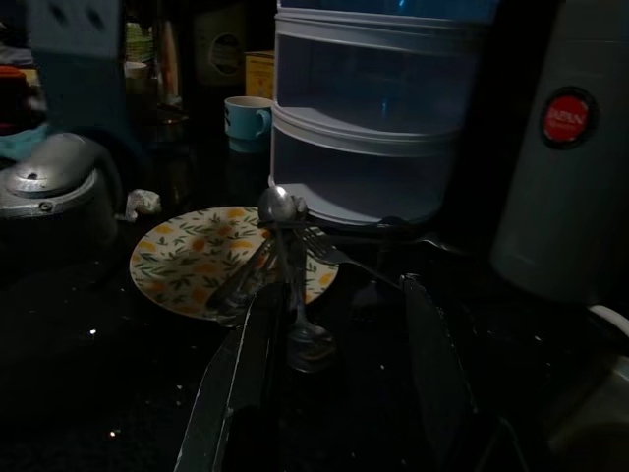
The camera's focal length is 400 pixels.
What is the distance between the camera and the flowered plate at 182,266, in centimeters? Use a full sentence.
Measured from the camera, the flowered plate at 182,266 is 36.2 centimeters away.

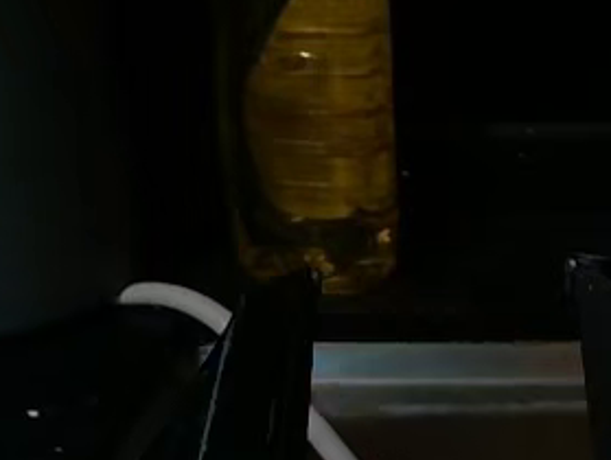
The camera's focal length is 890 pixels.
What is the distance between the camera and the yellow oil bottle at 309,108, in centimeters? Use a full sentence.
Measured from the camera, the yellow oil bottle at 309,108 is 40.1 centimeters away.

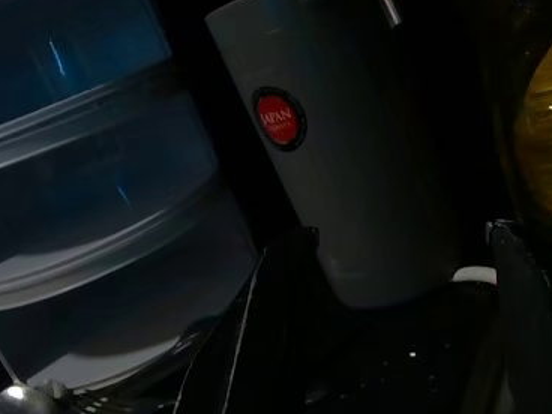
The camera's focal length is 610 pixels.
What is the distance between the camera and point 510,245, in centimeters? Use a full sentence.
Measured from the camera, point 510,245 is 9.6 centimeters away.

